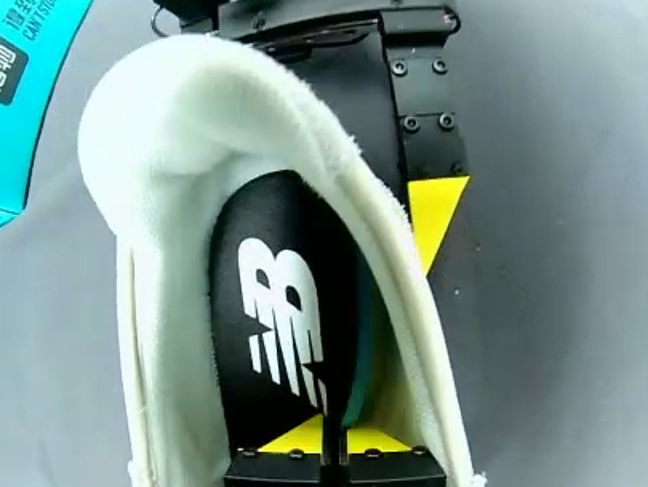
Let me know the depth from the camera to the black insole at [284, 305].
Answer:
It's about 4 inches away.
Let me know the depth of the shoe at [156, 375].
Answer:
It's about 3 inches away.
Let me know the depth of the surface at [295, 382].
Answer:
It's about 4 inches away.
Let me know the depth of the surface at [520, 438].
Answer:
It's about 5 inches away.
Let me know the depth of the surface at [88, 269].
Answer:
It's about 7 inches away.
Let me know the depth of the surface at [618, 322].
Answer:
It's about 5 inches away.
